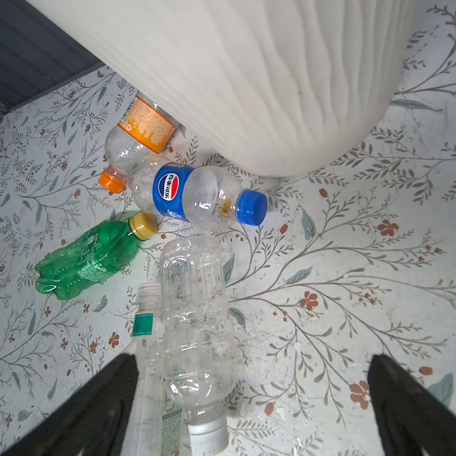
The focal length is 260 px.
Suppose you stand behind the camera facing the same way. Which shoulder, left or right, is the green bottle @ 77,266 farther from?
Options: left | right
right
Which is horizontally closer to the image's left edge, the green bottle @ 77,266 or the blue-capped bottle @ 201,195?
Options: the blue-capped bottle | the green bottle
the green bottle
